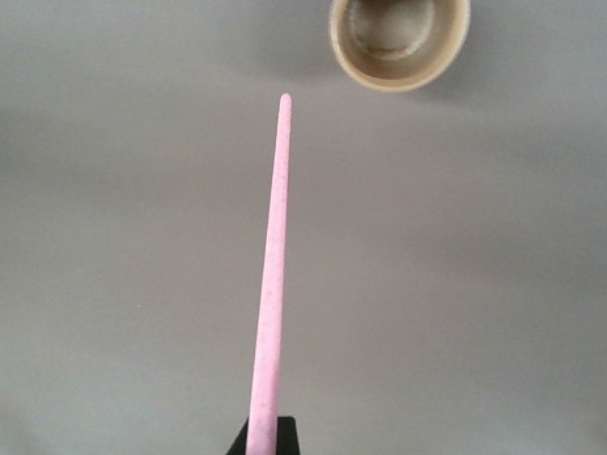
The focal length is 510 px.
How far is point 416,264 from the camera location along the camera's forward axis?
1.677 feet

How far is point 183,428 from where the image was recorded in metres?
0.64

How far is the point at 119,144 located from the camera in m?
0.49

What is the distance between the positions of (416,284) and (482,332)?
0.09 metres

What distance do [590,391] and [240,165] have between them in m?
0.46

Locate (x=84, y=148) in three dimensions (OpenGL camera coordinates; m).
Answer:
(-0.214, 0.077, -0.499)

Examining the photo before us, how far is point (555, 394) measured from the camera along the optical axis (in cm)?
55.6

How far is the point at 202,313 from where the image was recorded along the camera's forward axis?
563 mm

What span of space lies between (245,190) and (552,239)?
30.2cm

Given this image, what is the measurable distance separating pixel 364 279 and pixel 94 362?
348 millimetres

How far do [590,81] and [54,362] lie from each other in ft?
2.13

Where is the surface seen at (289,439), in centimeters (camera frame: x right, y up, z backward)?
(-0.4, -6.0, -13.8)

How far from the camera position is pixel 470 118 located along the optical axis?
450 mm

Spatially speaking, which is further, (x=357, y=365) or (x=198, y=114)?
(x=357, y=365)

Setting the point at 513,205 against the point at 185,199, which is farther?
the point at 185,199

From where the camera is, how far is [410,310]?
533 mm

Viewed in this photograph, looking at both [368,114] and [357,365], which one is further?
[357,365]

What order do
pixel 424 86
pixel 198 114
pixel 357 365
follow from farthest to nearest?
pixel 357 365 > pixel 198 114 > pixel 424 86

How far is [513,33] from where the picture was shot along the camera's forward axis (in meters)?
0.42

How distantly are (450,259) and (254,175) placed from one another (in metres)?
0.21

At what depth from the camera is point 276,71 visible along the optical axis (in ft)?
1.48

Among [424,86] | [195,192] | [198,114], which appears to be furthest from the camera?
[195,192]

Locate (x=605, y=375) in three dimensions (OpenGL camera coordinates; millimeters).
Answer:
(331, -163, -540)
